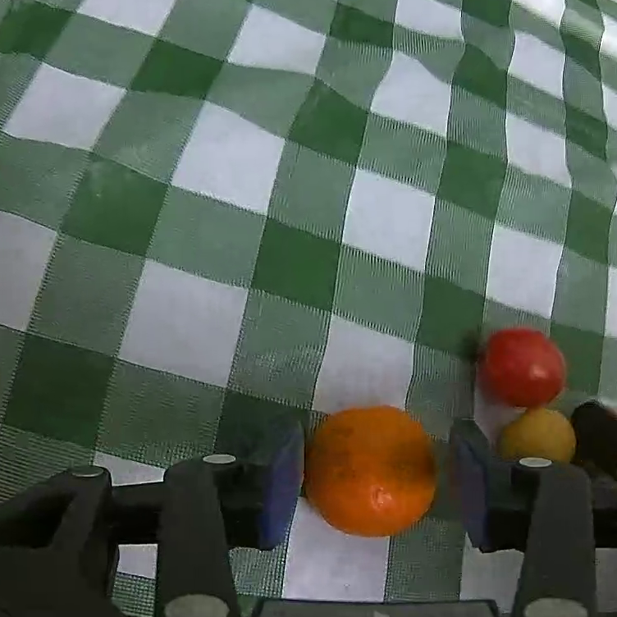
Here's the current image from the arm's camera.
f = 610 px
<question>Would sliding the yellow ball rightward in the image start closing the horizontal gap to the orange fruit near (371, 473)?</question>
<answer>No</answer>
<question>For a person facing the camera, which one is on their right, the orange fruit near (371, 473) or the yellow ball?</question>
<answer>The orange fruit</answer>
